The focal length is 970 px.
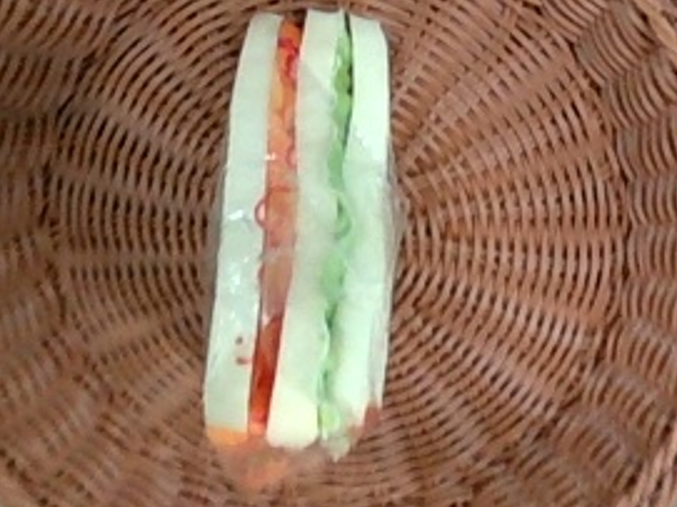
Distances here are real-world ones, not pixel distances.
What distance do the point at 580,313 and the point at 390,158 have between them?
10.3 centimetres

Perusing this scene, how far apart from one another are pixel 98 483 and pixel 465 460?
139 millimetres

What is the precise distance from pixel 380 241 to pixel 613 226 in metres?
0.11

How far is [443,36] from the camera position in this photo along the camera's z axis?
1.110ft

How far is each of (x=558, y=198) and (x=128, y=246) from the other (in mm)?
162

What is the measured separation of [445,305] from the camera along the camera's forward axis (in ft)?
1.18

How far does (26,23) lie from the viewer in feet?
1.09

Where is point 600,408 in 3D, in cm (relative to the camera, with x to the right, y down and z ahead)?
(9.7, 5.7, 35.4)

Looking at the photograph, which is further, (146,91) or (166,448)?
(166,448)

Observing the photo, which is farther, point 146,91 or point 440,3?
point 146,91

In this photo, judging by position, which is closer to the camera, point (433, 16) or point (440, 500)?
point (433, 16)

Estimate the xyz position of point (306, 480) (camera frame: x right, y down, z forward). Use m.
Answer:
(-0.012, 0.088, 0.384)

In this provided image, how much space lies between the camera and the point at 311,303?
269 mm

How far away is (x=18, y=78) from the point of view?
345mm

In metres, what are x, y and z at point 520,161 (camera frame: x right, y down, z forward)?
(0.066, -0.033, 0.345)

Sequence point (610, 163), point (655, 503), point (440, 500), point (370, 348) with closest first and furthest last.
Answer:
point (370, 348) < point (655, 503) < point (610, 163) < point (440, 500)

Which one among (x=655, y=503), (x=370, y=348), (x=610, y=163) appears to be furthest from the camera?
(x=610, y=163)

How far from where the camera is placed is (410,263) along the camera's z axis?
1.174ft

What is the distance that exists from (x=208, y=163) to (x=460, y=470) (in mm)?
153

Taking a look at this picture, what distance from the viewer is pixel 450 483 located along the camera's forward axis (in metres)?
0.38

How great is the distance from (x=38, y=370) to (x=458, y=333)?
6.23 inches

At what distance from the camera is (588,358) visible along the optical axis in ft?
1.19

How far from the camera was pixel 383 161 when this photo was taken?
0.30 meters
